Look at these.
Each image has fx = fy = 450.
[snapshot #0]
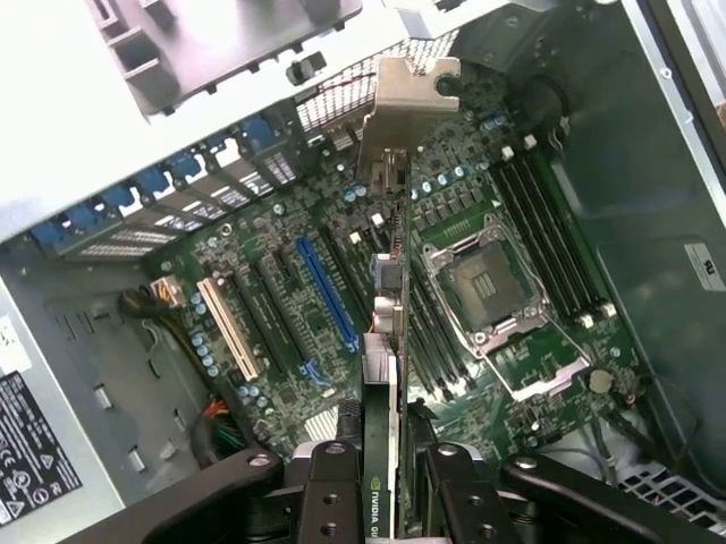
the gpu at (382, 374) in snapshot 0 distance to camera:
0.142 meters
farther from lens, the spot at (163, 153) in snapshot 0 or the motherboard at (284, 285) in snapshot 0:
the motherboard at (284, 285) in snapshot 0
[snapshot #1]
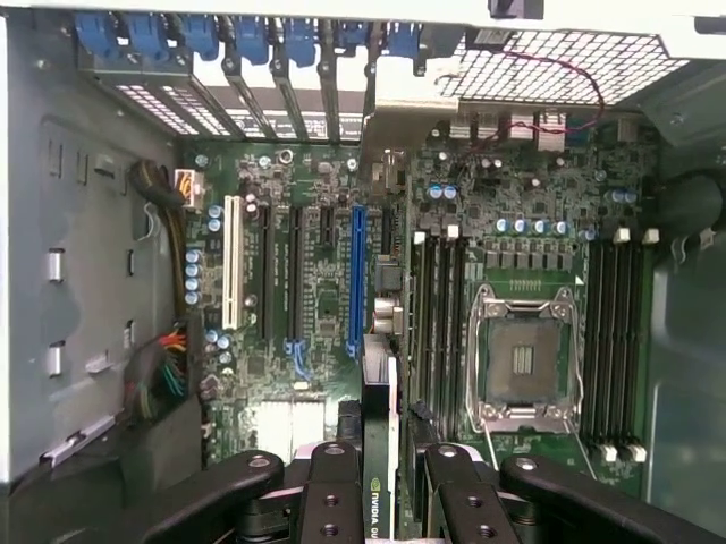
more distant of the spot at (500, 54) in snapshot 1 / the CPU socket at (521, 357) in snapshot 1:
the CPU socket at (521, 357) in snapshot 1
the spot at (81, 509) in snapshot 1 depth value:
0.176 meters
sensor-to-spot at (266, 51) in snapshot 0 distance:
0.368 meters
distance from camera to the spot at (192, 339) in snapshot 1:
0.281 meters
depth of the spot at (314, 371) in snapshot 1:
0.303 meters
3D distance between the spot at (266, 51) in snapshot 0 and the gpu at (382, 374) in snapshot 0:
0.326 meters
